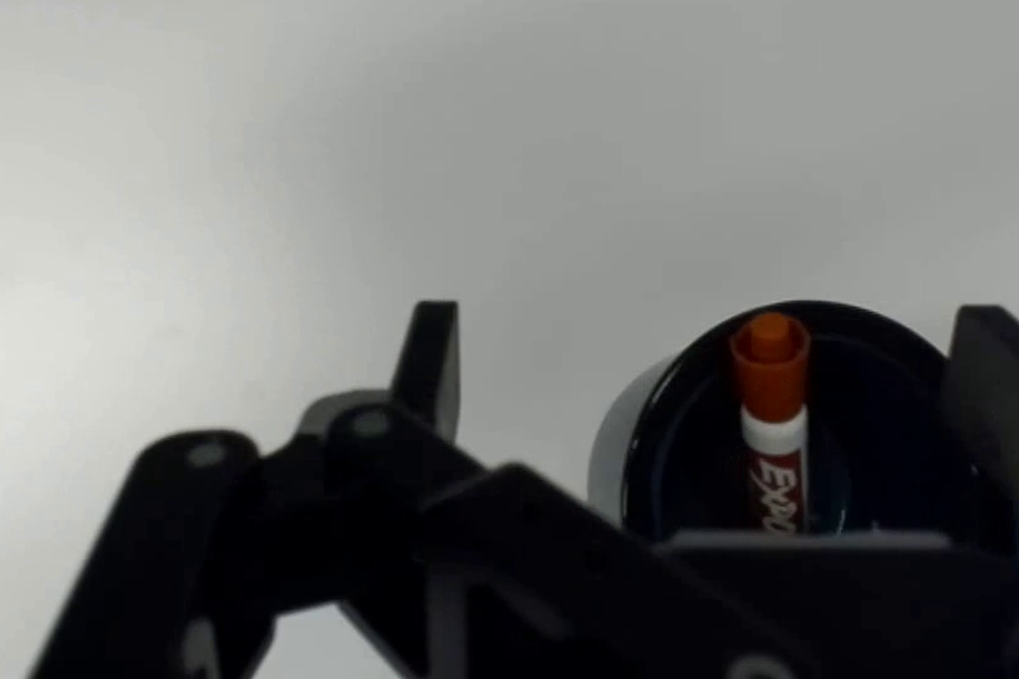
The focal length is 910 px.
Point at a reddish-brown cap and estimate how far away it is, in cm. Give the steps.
Location: (768, 345)
Edge pixels: (769, 312), (769, 420)
Apparent size = 420 − 312 = 108 px
Physical size ≈ 2.7 cm
Depth = focal length × physical size / apparent size = 910 × 2.7 / 108 = 22.8 cm
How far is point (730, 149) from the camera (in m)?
0.343
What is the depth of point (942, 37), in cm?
36.0
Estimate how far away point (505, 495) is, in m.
0.094
